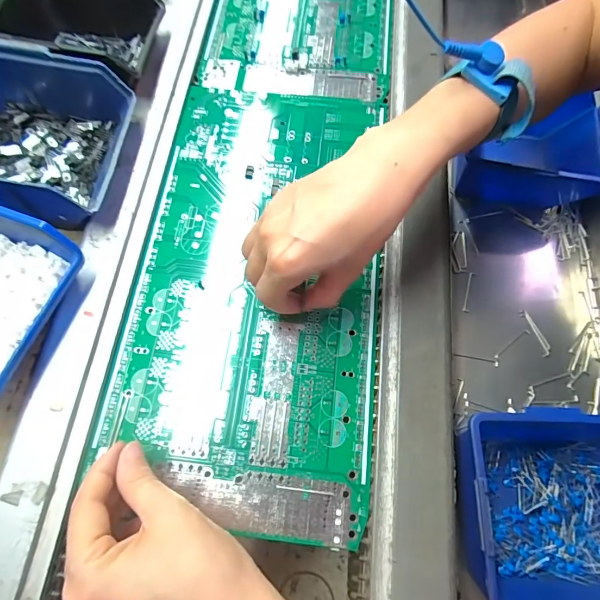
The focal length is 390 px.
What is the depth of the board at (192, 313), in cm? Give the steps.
Endpoints: (291, 96), (233, 534)
Physical size ~ 34.8 cm
Apparent size = sqrt((291 - 233)**2 + (534 - 96)**2) = 442 px
Distance = focal length * physical size / apparent size = 390 * 34.8 / 442 = 30.7 cm
